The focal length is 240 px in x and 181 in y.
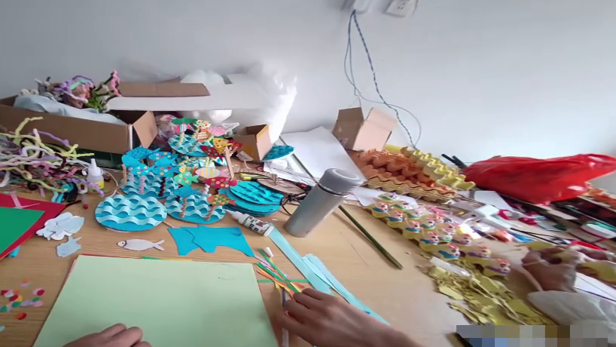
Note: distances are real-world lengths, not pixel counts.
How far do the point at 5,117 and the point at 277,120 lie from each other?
89.5cm

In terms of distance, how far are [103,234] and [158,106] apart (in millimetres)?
525

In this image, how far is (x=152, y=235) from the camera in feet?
1.205

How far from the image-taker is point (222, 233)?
457 millimetres

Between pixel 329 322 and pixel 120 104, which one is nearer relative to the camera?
pixel 329 322

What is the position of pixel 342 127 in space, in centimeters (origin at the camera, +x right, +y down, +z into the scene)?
(12.6, -25.7, 122.9)

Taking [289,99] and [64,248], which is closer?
[64,248]

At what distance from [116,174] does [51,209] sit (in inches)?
9.45

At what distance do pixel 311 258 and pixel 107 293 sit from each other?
383mm

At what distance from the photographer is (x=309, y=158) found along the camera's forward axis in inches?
37.09

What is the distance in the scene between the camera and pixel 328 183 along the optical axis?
20.01 inches

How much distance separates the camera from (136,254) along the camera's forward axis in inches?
12.42

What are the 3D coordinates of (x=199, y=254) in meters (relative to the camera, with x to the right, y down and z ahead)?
(-0.182, 0.196, 0.381)

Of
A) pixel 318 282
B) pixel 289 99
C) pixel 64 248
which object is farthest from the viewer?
pixel 289 99

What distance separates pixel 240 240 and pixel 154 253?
179mm

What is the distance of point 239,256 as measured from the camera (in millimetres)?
420

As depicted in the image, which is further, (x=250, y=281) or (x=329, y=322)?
(x=250, y=281)

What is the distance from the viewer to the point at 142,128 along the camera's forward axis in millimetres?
517

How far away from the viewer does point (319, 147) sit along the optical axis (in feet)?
3.351

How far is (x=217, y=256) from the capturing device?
39.6 cm

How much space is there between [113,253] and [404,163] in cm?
104.1

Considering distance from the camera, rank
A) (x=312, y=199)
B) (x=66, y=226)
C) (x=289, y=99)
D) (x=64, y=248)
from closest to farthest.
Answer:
(x=64, y=248)
(x=66, y=226)
(x=312, y=199)
(x=289, y=99)

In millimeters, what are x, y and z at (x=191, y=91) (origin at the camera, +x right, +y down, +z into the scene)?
(-352, -354, 715)
